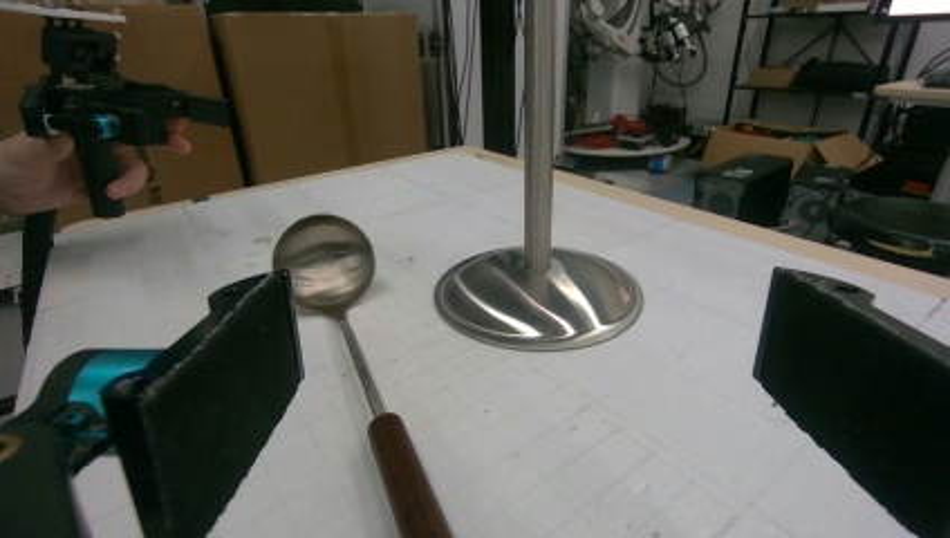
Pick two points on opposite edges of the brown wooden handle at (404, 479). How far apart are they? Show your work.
True span ≈ 1.6 cm
Edge pixels: (385, 488), (424, 471)
Apparent span = √((424 - 385)² + (488 - 471)²) = 43 px
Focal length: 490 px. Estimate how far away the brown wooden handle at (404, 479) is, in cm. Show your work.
Depth = focal length × true span / apparent span = 490 × 1.6 / 43 = 18.2 cm
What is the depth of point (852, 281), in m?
0.342
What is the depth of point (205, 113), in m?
0.428
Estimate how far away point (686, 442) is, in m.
0.221
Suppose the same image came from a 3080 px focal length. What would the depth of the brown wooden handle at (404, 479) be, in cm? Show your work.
Depth = focal length × true span / apparent span = 3080 × 1.6 / 43 = 114.6 cm
